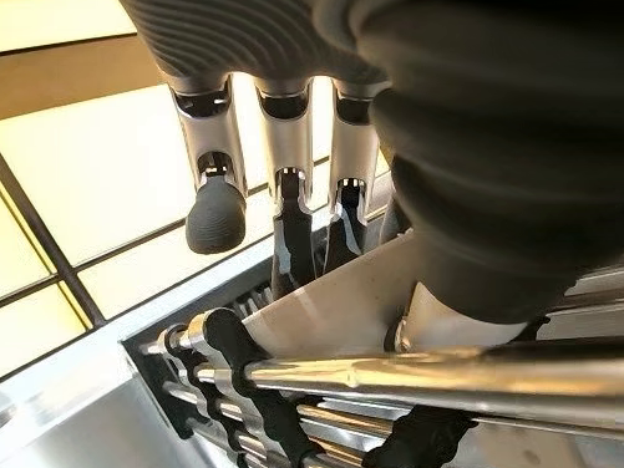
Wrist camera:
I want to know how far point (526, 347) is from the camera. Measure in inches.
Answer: 2.7 in.
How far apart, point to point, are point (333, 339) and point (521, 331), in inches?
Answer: 1.9 in.
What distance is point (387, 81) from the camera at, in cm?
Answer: 11.4 cm.
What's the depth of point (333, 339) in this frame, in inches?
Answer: 4.3 in.
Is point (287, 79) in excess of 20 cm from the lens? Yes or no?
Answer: No.
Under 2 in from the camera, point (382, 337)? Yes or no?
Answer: No.
